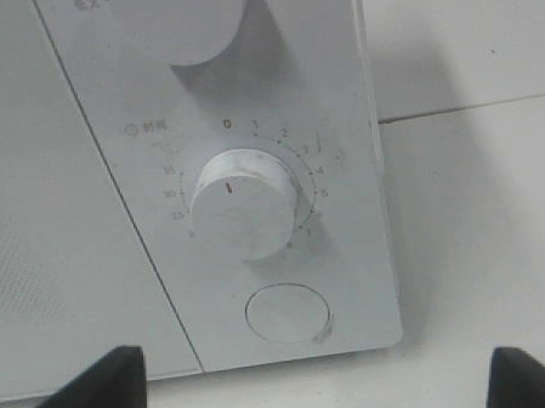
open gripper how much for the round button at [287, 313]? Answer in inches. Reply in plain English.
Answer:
The breadth of the round button at [287, 313] is about 1.4 inches.
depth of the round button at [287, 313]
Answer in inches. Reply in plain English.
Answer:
In this image, the depth of the round button at [287, 313] is roughly 10.1 inches.
